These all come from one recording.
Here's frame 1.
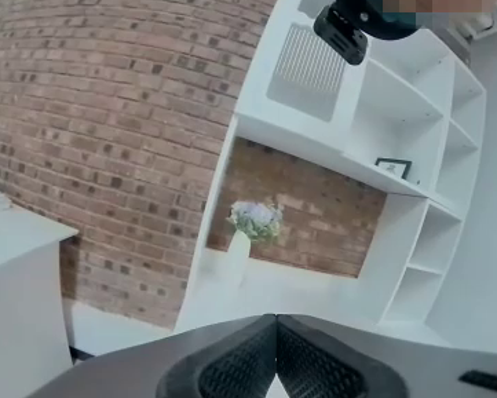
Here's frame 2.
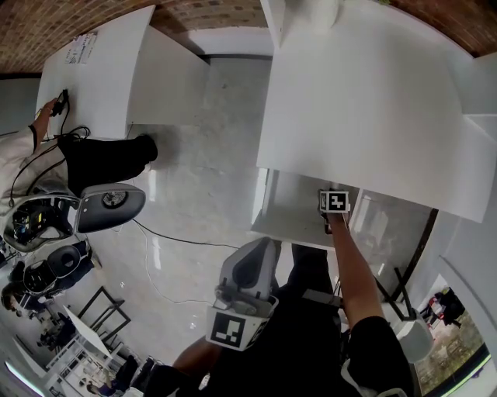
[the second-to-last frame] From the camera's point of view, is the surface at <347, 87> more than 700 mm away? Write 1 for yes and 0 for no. 0
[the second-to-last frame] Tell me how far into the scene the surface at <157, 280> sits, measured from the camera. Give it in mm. 816 mm or so.
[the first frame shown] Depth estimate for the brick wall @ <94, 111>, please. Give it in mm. Roughly 713 mm.
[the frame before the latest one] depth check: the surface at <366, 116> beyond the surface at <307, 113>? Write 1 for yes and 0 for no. 1
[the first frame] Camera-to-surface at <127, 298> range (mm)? Maybe 810 mm.
